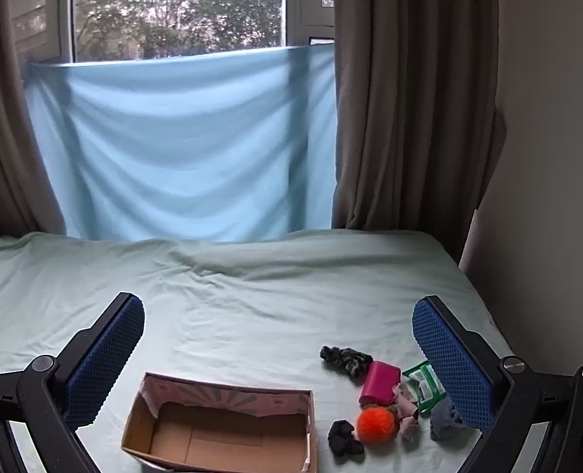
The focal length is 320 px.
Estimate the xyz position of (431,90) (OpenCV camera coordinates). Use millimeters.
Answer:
(417, -418, 798)

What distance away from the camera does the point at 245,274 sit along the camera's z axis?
893mm

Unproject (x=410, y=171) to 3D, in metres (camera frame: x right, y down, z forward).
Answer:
(0.377, -0.201, 0.942)

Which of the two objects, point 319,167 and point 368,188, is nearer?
point 368,188

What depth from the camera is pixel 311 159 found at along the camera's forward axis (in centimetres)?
106.2

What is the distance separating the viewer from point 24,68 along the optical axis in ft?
2.417

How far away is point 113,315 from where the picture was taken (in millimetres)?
92

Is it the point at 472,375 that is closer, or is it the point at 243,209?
the point at 472,375

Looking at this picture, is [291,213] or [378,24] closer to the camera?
[378,24]

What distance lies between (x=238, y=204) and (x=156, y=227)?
32.9 centimetres

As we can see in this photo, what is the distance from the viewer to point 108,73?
0.832 meters

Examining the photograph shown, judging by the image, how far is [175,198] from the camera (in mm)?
1077

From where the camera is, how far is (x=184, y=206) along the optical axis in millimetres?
1095

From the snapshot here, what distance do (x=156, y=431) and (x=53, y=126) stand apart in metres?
1.066

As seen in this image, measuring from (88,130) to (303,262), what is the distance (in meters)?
0.869

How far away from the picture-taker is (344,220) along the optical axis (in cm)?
106.3

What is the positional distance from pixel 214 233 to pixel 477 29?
1.164 m

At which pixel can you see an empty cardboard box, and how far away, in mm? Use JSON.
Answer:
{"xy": [222, 433], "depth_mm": 508}
